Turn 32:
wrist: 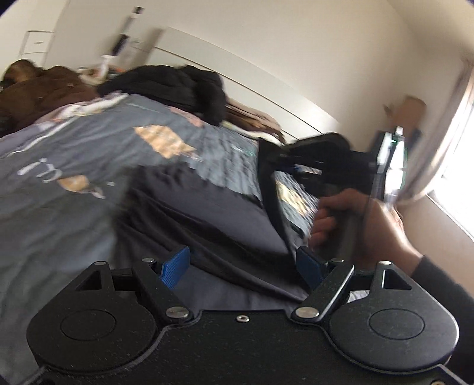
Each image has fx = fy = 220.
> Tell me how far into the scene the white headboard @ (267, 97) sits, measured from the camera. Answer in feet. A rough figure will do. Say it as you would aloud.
five feet
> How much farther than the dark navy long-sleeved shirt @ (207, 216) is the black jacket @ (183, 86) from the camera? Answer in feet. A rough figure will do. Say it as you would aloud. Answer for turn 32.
two feet
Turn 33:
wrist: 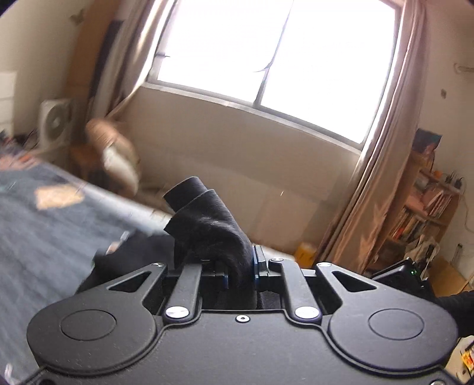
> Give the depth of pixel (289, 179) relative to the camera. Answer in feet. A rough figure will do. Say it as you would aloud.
four feet
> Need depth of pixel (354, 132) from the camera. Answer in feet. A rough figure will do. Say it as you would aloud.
four feet
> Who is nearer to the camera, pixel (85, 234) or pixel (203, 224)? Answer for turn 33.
pixel (203, 224)
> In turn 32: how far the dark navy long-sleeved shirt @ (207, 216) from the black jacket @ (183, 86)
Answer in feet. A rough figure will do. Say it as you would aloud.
three feet
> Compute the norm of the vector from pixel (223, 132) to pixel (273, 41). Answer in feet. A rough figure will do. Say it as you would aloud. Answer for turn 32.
three feet
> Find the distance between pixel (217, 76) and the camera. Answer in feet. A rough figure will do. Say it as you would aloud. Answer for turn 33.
four feet
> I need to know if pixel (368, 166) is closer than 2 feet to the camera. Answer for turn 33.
nope
